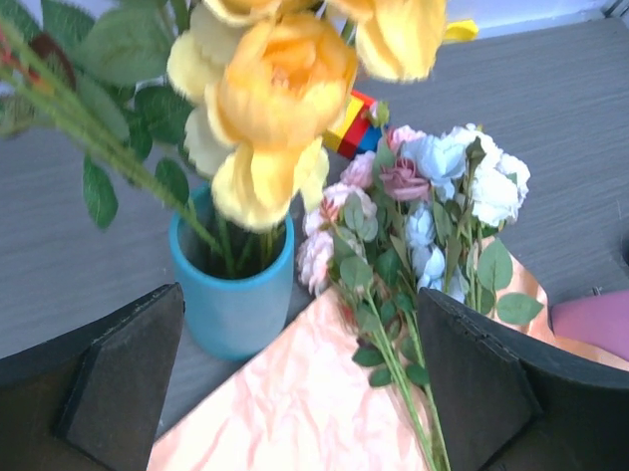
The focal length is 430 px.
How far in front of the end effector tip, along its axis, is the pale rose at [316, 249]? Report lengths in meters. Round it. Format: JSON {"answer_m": 0.19}
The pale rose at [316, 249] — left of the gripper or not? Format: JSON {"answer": false}
